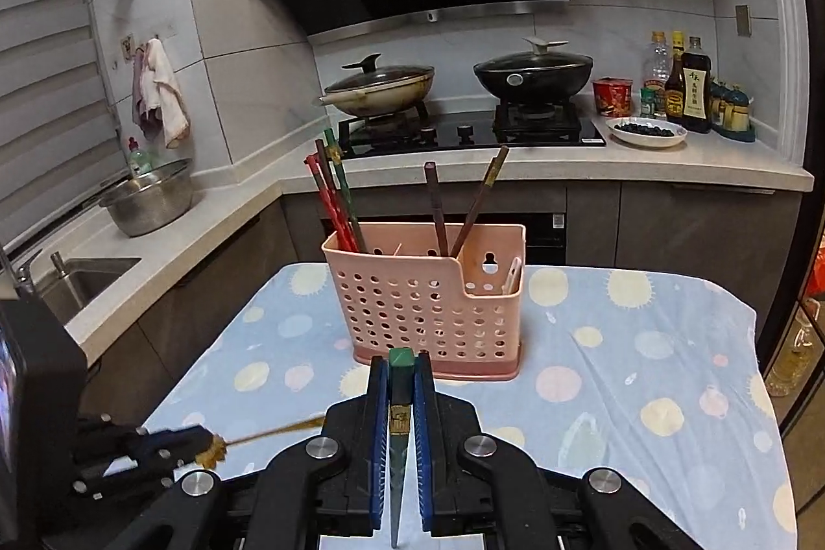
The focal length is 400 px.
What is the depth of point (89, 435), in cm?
16.5
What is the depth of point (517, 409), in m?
0.357
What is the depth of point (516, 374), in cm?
39.4
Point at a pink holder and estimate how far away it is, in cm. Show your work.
Location: (429, 301)
Edges: (339, 299), (520, 302)
Apparent span = √((520 − 339)² + (302 − 299)²) = 181 px
Actual span ≈ 17.8 cm
Depth = focal length × actual span ÷ apparent span = 400 × 17.8 ÷ 181 = 39.3 cm
